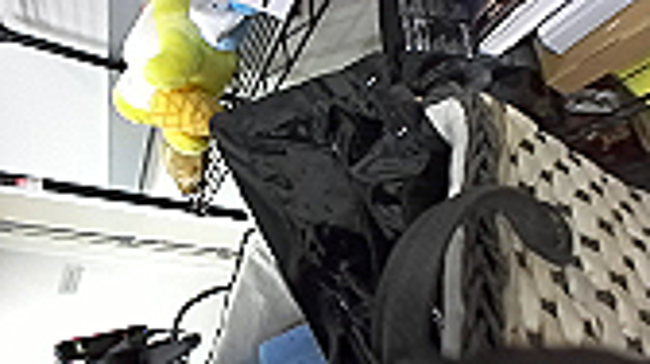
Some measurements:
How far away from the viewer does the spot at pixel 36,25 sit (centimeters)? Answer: 82.6 cm.
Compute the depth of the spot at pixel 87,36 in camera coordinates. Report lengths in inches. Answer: 33.1 in.
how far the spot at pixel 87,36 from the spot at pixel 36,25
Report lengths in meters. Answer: 0.118 m.
